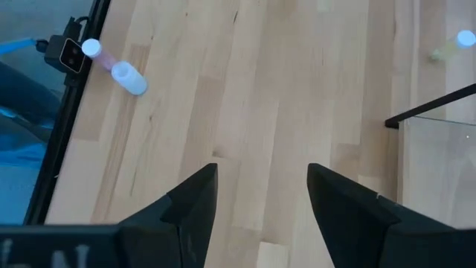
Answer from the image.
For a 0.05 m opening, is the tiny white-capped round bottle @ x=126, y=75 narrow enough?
yes

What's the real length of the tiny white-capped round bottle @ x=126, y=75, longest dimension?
0.064 m

